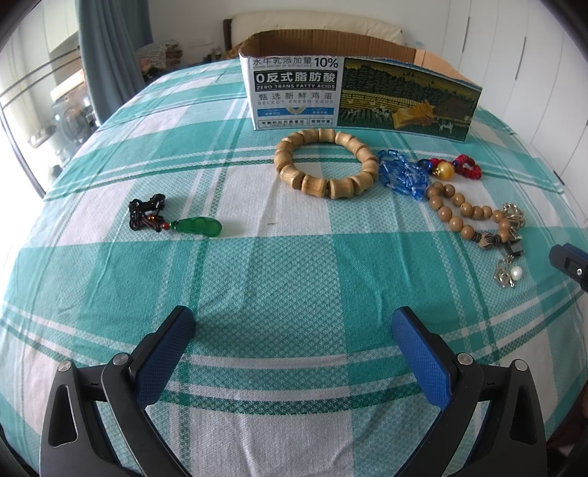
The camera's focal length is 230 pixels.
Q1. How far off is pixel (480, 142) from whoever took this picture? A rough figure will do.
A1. 10 inches

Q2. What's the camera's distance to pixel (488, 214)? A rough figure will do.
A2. 6 inches

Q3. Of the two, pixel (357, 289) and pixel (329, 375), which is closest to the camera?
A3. Pixel (329, 375)

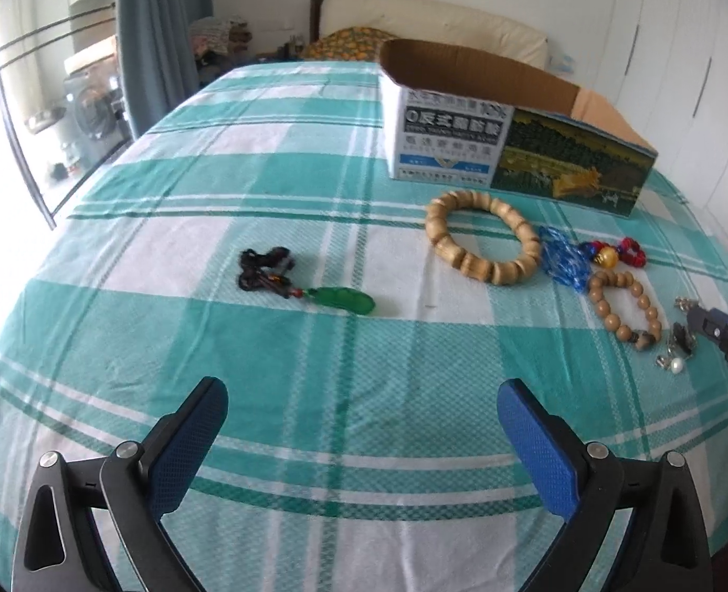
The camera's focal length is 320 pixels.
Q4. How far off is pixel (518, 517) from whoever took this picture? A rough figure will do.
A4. 4 inches

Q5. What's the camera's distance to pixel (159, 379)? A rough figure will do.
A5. 5 inches

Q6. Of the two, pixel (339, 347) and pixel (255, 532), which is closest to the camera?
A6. Pixel (255, 532)

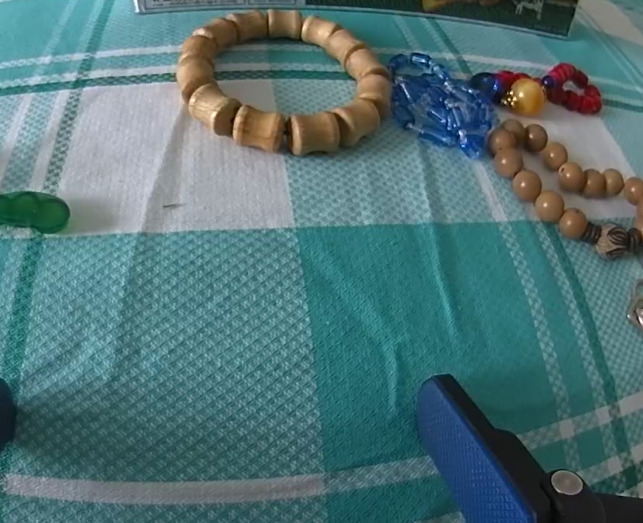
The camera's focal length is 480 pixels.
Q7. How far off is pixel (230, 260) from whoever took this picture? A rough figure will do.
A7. 5 inches

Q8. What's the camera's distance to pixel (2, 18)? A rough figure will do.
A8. 7 inches

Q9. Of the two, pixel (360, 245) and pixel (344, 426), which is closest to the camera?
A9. Pixel (344, 426)

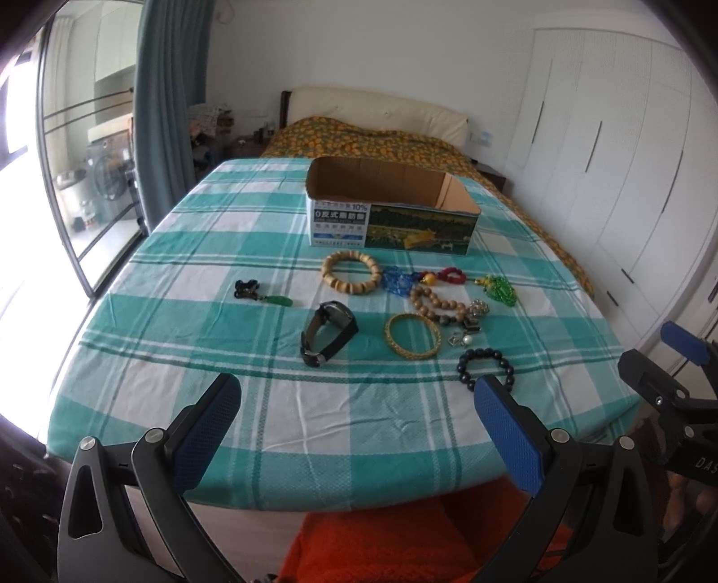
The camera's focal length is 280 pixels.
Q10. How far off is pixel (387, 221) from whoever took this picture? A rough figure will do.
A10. 16 inches

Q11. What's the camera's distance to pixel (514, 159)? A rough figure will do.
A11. 94 inches

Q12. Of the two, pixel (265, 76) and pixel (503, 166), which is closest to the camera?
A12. Pixel (265, 76)

